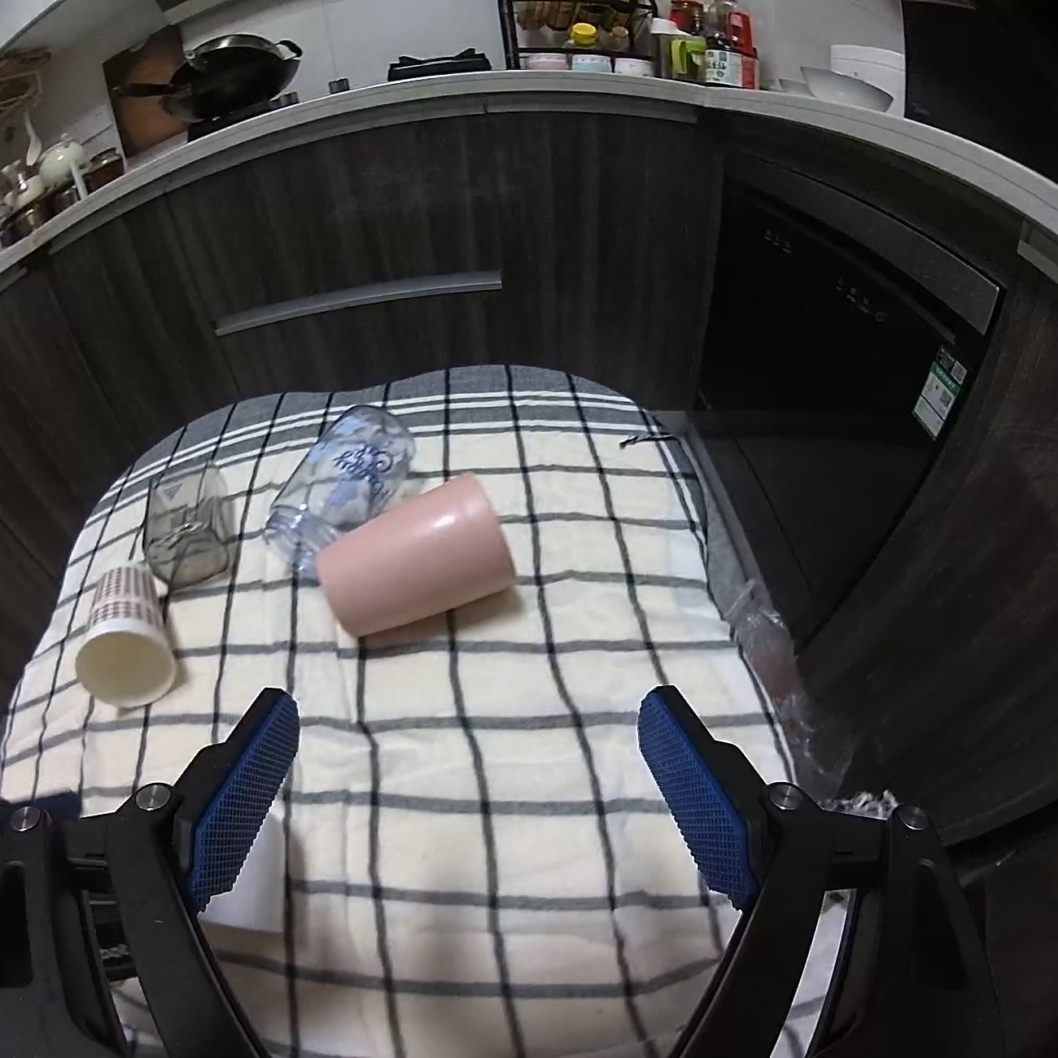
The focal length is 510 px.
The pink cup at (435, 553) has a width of 6.6 centimetres.
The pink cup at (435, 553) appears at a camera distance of 27.7 centimetres.
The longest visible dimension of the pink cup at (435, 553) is 10.5 centimetres.
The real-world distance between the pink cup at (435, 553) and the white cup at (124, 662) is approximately 22.1 centimetres.
